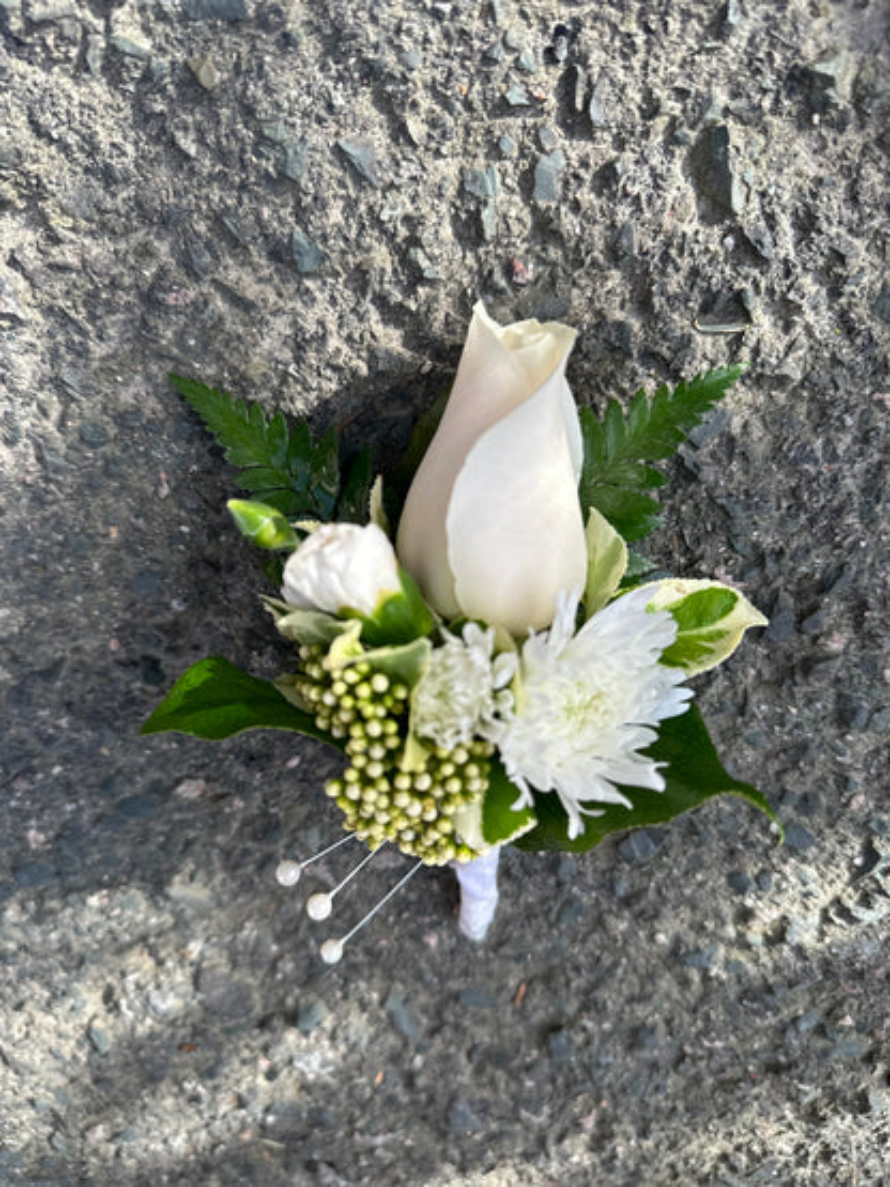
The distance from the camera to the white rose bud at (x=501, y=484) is 22.8 cm.
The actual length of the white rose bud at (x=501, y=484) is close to 4.6 cm.
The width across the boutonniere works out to 9.6 cm.
